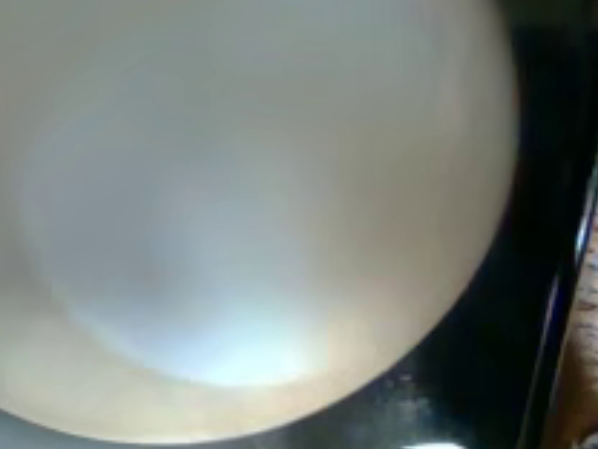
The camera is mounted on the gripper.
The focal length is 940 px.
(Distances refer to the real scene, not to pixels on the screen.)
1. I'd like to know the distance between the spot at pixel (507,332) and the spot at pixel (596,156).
1.9 cm
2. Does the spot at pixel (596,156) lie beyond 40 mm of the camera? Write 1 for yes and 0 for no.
1
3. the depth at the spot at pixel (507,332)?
9.5 cm
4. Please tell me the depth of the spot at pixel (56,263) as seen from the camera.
7.7 cm
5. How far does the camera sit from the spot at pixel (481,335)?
9.4 cm
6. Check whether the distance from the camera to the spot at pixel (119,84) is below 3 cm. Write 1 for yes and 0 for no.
0
